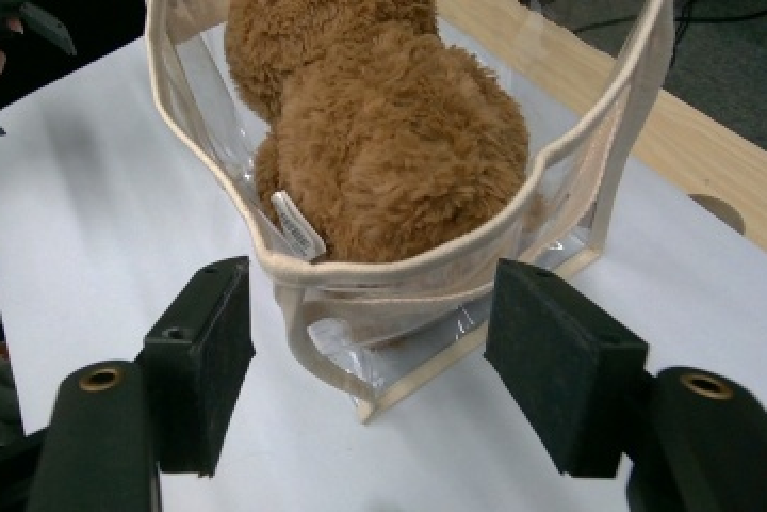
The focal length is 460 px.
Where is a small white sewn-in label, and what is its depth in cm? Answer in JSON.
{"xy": [305, 240], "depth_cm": 22.0}
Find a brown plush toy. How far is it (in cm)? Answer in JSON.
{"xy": [393, 150], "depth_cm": 17.7}
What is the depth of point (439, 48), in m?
0.235
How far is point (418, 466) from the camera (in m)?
0.282
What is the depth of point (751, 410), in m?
0.060
